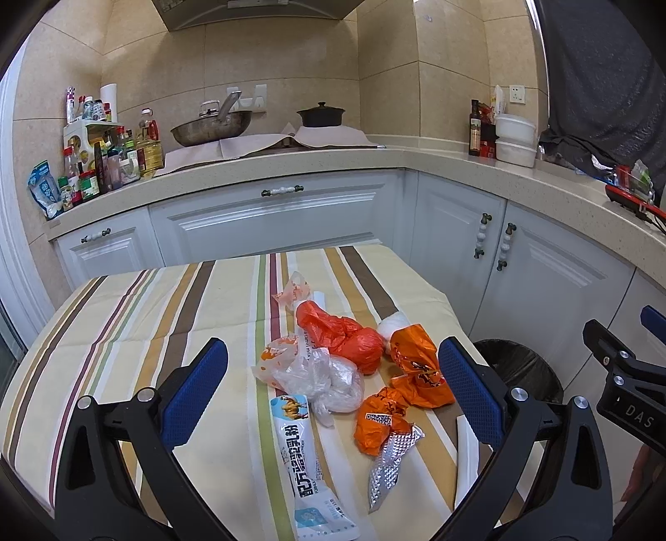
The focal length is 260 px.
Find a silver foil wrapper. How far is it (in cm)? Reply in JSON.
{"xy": [387, 465], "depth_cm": 14.7}
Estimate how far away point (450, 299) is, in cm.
73.0
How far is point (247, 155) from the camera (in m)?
0.64
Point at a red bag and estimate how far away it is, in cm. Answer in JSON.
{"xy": [357, 342], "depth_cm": 23.7}
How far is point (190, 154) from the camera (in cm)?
66.4
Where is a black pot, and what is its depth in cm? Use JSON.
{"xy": [317, 117], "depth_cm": 84.8}
